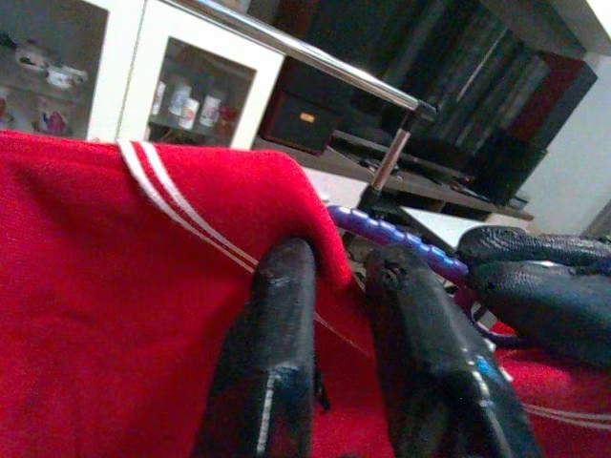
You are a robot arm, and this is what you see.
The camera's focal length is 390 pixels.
farther from camera (pixel 181,202 vs pixel 107,80): pixel 107,80
real distance pixel 107,80 to pixel 88,218 (cm): 86
est. distance pixel 181,202 to pixel 172,85 (cm): 91
depth of pixel 77,229 (cm): 10
